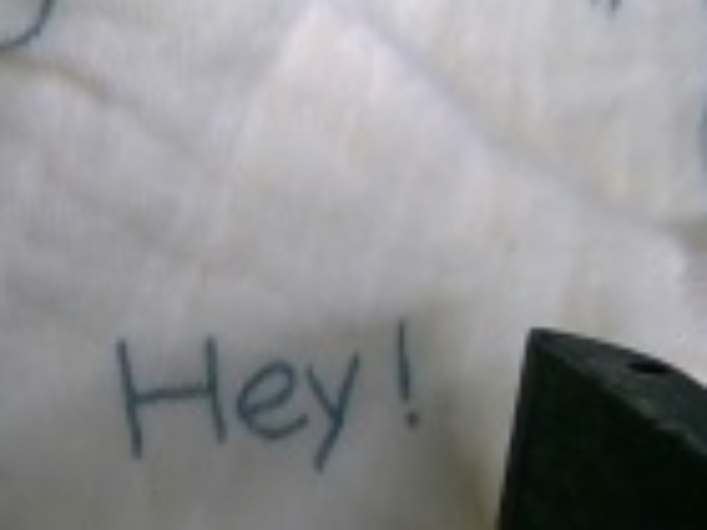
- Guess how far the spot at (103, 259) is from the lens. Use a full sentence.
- In this image, the depth of the spot at (103, 259) is roughly 4.0 inches.
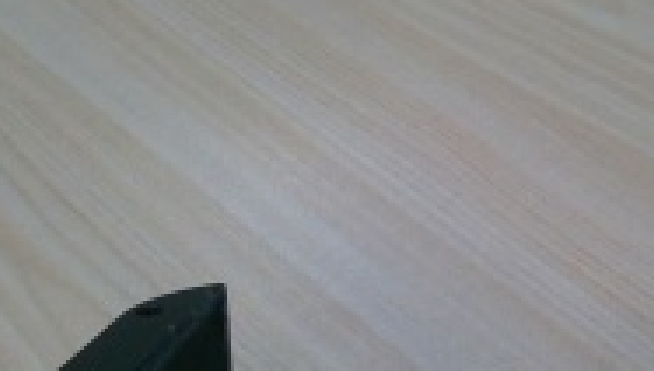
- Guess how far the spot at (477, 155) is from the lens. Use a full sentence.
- In this image, the depth of the spot at (477, 155) is roughly 7.3 inches.
